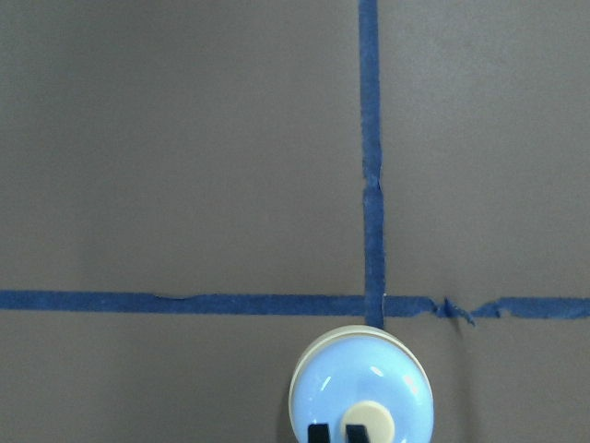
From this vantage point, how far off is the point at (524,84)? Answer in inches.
Approx. 8.6 in.

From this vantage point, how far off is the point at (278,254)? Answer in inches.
Approx. 8.4 in.

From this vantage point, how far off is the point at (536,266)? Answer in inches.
Approx. 8.1 in.

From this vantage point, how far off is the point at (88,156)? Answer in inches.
Approx. 8.8 in.

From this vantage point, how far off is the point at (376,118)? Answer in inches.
Approx. 8.6 in.

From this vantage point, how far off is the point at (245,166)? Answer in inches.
Approx. 8.6 in.

